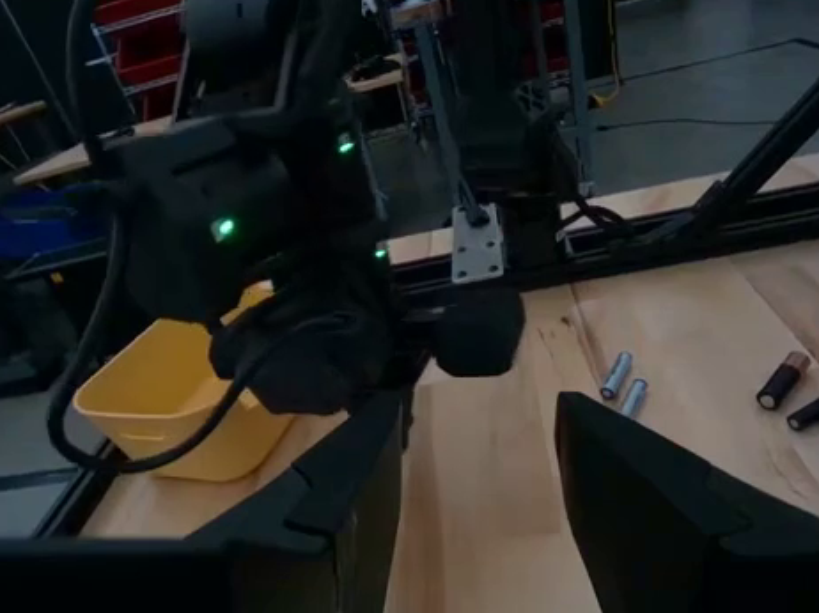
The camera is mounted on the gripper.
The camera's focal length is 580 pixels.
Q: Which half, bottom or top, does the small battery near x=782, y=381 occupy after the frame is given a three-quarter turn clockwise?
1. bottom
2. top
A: 2
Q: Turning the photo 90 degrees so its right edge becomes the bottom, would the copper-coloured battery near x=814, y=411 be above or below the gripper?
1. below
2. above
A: 1
